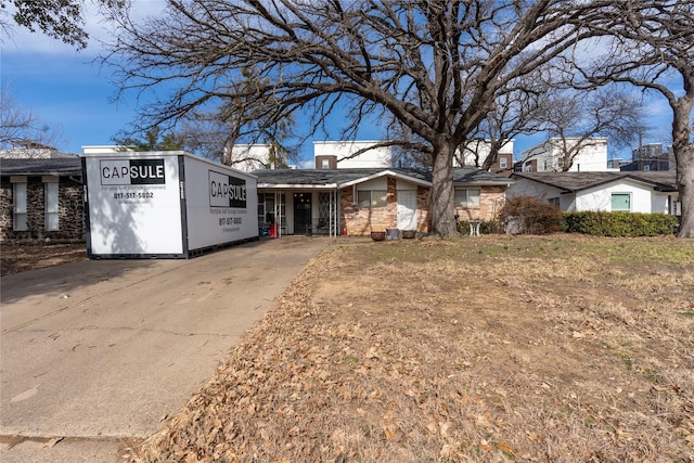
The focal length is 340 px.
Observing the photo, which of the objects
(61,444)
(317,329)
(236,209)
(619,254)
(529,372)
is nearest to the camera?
(61,444)

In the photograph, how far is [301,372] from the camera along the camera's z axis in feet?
10.1

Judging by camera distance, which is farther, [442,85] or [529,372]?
[442,85]

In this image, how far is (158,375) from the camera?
3150 millimetres

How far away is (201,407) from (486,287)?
15.6 ft

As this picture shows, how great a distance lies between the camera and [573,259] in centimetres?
820

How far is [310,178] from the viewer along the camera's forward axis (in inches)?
691

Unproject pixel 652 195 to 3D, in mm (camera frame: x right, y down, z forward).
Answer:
(17571, -2060, 19641)

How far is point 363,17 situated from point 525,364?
10759mm

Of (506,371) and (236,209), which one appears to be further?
(236,209)

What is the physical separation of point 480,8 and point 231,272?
11194 millimetres

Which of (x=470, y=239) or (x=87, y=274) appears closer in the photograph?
(x=87, y=274)

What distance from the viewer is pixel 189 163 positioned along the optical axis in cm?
952

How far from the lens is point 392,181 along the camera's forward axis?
55.4 feet

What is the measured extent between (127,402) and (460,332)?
323 cm

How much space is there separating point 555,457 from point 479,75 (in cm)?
1118

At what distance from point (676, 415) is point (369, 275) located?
4911mm

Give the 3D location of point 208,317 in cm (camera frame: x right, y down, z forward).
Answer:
(-194, 120, 478)

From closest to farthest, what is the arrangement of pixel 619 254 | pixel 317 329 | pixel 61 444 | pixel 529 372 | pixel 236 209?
pixel 61 444 < pixel 529 372 < pixel 317 329 < pixel 619 254 < pixel 236 209

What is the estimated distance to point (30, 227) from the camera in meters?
15.0

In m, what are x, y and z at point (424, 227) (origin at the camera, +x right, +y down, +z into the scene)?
(3.85, -0.22, 16.95)

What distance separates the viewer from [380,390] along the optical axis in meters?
2.72

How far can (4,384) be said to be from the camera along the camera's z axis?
3.03 m
